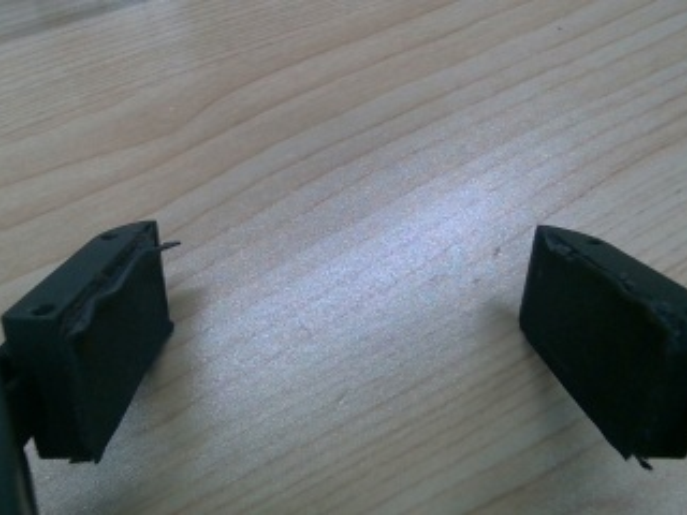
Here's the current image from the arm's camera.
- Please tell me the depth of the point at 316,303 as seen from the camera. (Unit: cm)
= 10.6
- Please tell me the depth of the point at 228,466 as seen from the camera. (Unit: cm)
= 9.1
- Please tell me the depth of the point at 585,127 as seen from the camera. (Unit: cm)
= 13.4
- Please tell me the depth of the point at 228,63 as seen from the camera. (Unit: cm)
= 13.4
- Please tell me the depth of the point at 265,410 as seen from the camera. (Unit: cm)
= 9.6
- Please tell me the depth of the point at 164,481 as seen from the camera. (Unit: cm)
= 8.9
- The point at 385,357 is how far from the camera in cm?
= 10.2
